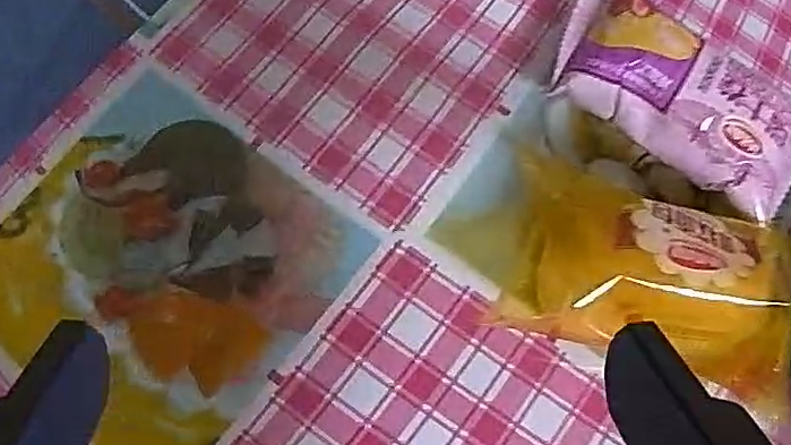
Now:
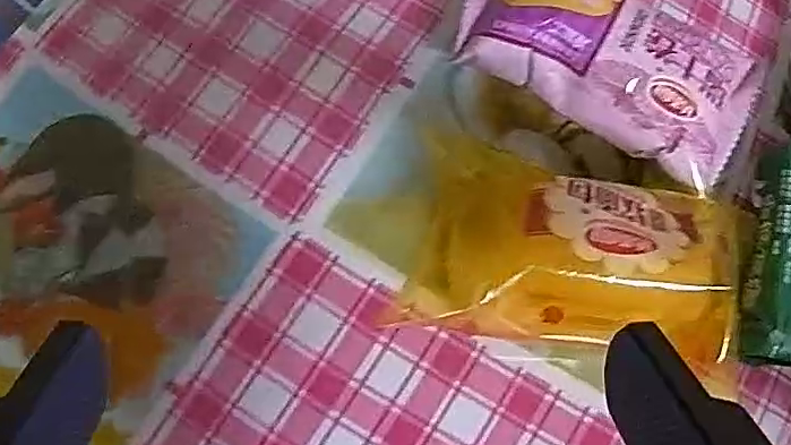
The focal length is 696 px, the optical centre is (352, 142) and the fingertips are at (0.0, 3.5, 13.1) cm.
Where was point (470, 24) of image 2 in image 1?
[565, 60]
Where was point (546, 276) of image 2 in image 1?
[631, 287]
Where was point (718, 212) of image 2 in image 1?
[776, 239]
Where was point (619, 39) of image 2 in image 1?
[697, 81]
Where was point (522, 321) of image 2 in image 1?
[606, 326]
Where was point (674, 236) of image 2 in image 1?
[741, 257]
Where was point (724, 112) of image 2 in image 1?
[785, 152]
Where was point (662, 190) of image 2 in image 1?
[729, 218]
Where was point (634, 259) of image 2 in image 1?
[708, 274]
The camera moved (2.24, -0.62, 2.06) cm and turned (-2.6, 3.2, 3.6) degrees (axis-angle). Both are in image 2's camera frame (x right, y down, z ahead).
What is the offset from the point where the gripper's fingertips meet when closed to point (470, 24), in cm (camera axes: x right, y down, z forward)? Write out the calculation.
Match in image 1: (565, 60)
Lens distortion: too large to triangulate
Estimated depth ≈ 22.4 cm
Right of the camera = (x − centre x) × depth ÷ focal length = (470 − 352) × 22.4 ÷ 696 = 3.8 cm
Down from the camera = (y − centre y) × depth ÷ focal length = (24 − 142) × 22.4 ÷ 696 = -3.8 cm
Offset = (right, down, depth) − fingertips = (3.8, -3.8, 22.4) − (0.0, 3.5, 13.1) = (3.8, -7.3, 9.3) cm
Between the fingers? no
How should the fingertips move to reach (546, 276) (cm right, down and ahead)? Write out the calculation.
Match in image 1: (631, 287)
Lens distortion: too large to triangulate
Estimated depth ≈ 16.8 cm
Right of the camera ≈ 4.9 cm
Down from the camera ≈ 3.4 cm
Offset = (right, down, depth) − fingertips = (4.9, 3.4, 16.8) − (0.0, 3.5, 13.1) = (4.9, -0.1, 3.7) cm
Between the fingers? no
